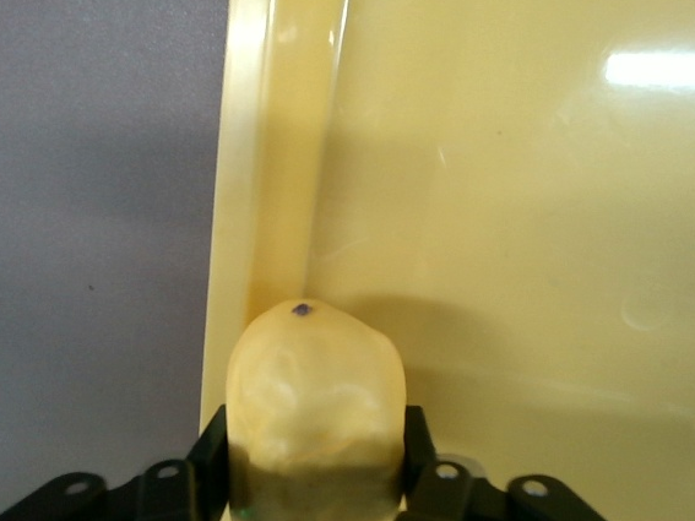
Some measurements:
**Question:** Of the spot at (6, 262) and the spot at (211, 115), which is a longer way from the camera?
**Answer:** spot at (6, 262)

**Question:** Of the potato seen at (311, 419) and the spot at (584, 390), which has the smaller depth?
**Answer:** potato seen at (311, 419)

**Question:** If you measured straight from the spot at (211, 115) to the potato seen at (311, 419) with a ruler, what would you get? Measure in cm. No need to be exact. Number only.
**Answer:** 12

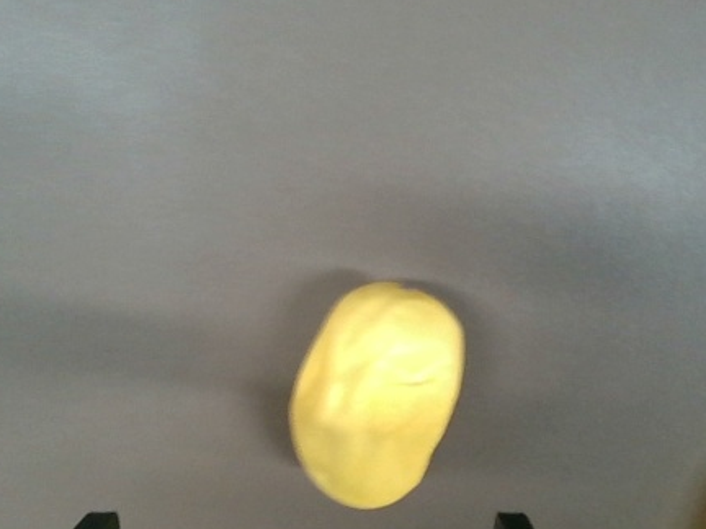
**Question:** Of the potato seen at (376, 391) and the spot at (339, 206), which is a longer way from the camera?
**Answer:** spot at (339, 206)

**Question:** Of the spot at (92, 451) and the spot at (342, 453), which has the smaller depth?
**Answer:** spot at (342, 453)

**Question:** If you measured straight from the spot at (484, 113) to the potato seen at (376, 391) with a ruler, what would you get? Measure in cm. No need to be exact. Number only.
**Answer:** 12

